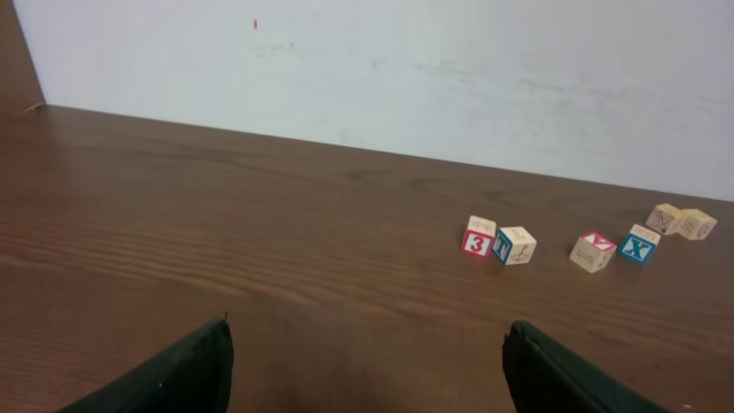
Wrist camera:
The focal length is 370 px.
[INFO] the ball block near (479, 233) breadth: 30 mm
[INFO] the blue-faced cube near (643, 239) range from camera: 416 mm
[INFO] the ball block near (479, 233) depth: 390 mm
